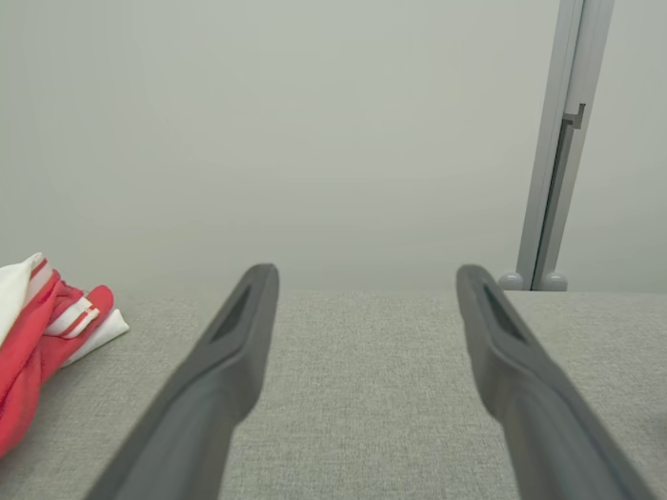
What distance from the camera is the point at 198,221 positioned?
0.72m

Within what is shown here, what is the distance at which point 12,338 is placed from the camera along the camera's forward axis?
0.29 meters

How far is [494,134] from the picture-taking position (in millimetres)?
622

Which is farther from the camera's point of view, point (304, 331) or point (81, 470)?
point (304, 331)

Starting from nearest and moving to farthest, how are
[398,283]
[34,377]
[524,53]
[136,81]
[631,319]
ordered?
[34,377], [631,319], [524,53], [136,81], [398,283]

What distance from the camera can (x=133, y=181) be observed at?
2.296 feet

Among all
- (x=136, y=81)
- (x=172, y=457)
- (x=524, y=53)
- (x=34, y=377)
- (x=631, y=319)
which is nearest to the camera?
(x=172, y=457)

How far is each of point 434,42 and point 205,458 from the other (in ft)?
2.01

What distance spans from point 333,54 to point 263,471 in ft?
1.69

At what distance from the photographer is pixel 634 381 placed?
0.29 metres

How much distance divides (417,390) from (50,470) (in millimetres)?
207

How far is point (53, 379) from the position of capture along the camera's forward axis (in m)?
0.33

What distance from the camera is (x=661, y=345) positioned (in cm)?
32.6

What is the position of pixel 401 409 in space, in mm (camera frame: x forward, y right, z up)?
(277, 41, -96)

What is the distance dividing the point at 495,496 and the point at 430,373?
96mm

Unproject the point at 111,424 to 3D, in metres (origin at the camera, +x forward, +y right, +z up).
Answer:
(0.282, -0.128, -0.102)

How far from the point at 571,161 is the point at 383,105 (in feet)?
0.92

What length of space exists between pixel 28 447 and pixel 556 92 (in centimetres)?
65.5

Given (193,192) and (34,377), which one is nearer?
(34,377)

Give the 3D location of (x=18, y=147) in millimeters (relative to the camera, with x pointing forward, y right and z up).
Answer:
(693, -444, 146)

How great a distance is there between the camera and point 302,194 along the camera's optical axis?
2.244 feet

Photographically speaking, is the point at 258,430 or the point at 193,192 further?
the point at 193,192

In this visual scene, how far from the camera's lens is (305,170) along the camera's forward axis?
66.9 cm
